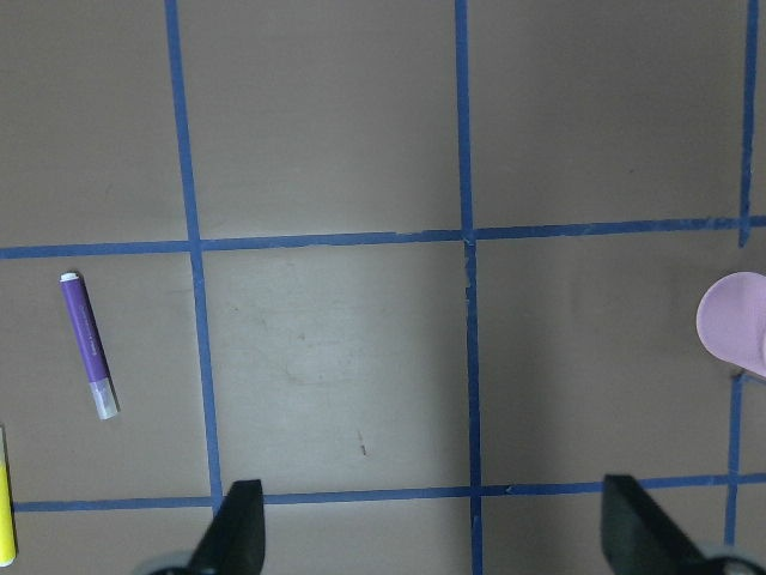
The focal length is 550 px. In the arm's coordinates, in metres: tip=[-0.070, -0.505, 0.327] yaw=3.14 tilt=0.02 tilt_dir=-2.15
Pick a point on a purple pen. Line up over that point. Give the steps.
Purple pen: at (73, 286)
Going straight down, the gripper lands at: (399, 317)
Error right in the image ≈ -0.284 m
Error up in the image ≈ 0.035 m
Image right, in the arm's axes = (cos(yaw), sin(yaw)) = (cos(3.14), sin(3.14)) = (-1.000, 0.002)
Image up, in the arm's axes = (-sin(yaw), cos(yaw)) = (-0.002, -1.000)
Move = error right · image right + error up · image up = -0.284 · (-1.000, 0.002) + 0.035 · (-0.002, -1.000) = (0.284, -0.036) m
Goal = tip + move = (-0.070, -0.505) + (0.284, -0.036) = (0.214, -0.541) m
Distance to move = √(0.284² + (-0.036)²) = 0.286 m
Lined up to begin with (within 0.02 m)? 0.286 ≥ 0.02, so no
